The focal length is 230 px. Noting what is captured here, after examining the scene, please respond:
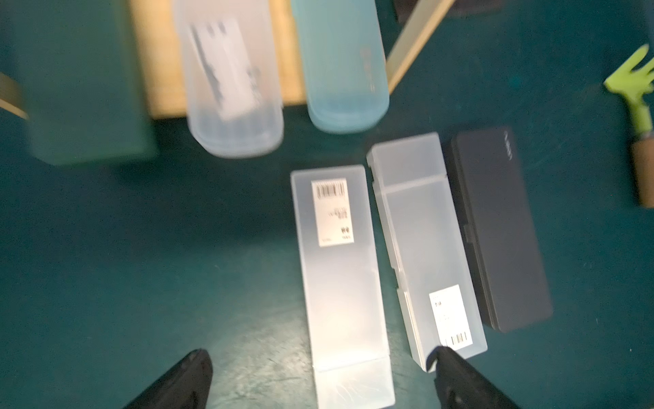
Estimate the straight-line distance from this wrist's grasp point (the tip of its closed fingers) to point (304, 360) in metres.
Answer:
0.147

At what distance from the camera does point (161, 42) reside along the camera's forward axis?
0.192m

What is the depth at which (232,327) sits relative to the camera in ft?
0.686

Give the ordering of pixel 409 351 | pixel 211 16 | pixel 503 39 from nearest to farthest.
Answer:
1. pixel 211 16
2. pixel 409 351
3. pixel 503 39

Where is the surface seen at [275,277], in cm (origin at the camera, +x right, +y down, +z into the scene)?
(-4.6, 5.6, 21.8)

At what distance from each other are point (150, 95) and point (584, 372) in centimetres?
52.3

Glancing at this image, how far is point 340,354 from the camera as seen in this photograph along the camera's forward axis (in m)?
0.205

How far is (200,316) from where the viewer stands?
0.206 meters

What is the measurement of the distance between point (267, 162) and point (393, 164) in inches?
4.80

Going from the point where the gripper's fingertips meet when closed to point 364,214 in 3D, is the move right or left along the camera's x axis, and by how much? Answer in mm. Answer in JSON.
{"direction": "right", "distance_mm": 38}

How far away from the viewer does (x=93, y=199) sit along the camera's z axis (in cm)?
19.8

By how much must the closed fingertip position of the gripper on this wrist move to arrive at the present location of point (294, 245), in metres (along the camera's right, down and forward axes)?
(-0.029, -0.022, 0.127)

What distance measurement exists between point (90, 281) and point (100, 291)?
1.1 centimetres

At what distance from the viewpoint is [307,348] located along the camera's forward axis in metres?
0.218

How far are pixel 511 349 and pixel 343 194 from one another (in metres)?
0.249

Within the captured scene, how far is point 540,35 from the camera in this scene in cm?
27.6

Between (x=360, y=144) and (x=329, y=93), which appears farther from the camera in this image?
(x=360, y=144)

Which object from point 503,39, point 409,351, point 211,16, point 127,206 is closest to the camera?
point 211,16

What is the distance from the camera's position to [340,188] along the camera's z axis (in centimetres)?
20.8

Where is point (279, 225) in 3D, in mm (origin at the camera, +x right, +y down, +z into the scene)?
(-43, 10, 221)

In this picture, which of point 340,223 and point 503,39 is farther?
point 503,39

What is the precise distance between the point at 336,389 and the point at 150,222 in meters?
0.217

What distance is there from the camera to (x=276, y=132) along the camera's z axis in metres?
0.188

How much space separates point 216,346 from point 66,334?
121 millimetres

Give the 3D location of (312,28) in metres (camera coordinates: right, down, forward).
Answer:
(-0.010, -0.147, 0.192)

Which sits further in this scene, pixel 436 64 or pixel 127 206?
pixel 436 64

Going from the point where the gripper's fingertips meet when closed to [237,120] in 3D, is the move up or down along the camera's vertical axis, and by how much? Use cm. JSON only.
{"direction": "up", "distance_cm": 12.0}
